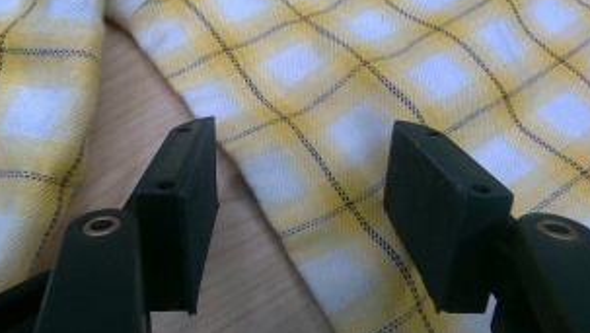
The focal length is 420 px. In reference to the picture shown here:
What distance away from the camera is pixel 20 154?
10.9cm

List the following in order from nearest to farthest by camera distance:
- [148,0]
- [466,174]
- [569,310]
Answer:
[569,310], [466,174], [148,0]

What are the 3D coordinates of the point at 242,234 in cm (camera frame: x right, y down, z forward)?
(-1.6, 2.0, 12.5)

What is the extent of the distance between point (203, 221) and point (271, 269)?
4.3 centimetres

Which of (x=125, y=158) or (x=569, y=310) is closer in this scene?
(x=569, y=310)

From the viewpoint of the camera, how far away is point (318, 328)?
0.117 metres

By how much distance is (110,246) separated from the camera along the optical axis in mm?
62

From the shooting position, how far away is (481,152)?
0.455 feet

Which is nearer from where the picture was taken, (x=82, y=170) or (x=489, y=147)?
(x=82, y=170)

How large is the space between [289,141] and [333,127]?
1.5 cm

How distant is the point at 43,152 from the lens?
0.110 meters

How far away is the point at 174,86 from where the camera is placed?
5.39 inches

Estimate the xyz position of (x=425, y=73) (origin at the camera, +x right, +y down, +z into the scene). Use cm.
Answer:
(4.3, -3.1, 14.2)

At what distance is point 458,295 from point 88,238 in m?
0.064

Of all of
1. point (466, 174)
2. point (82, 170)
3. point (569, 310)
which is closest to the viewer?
point (569, 310)

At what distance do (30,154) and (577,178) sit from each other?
6.46 inches

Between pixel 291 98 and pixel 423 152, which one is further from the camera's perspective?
pixel 291 98

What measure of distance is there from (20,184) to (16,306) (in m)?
0.057

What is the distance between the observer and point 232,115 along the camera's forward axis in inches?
5.29

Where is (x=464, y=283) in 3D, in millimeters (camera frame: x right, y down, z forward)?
(30, 20, 78)

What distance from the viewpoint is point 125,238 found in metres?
0.064

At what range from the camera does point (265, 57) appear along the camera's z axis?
14.2 centimetres
